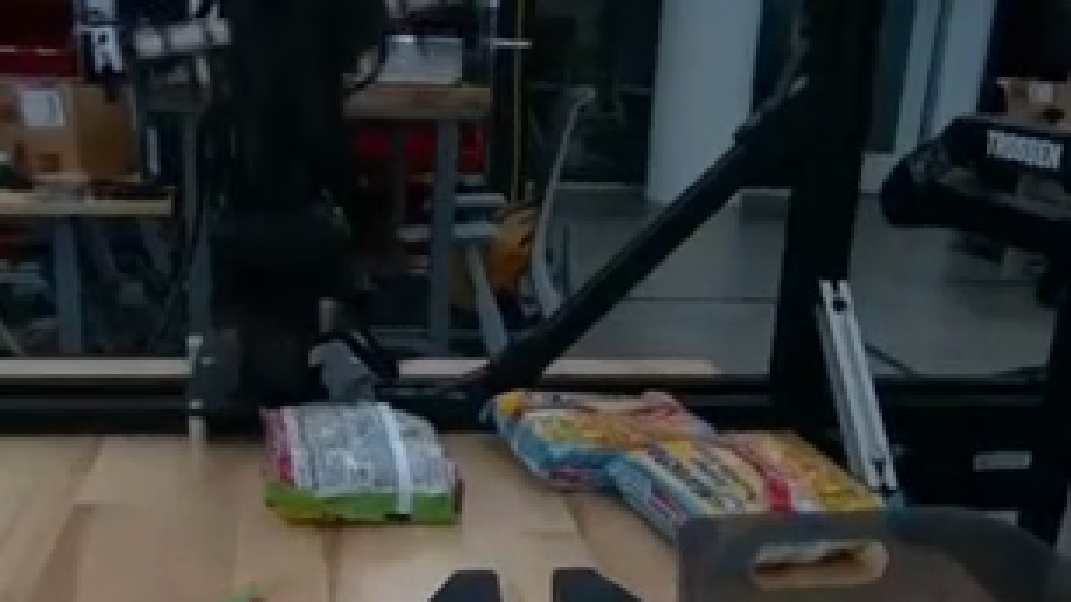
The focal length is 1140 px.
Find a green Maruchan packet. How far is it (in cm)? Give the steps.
Location: (358, 470)
Edges: (267, 463), (453, 463)
Apparent span = 453 - 267 = 186 px
Actual span ≈ 10.5 cm
Distance from the camera = focal length × actual span / apparent span = 1140 × 10.5 / 186 = 64.4 cm
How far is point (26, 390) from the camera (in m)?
0.794
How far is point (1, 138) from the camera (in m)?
3.097
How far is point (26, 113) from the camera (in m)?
3.016
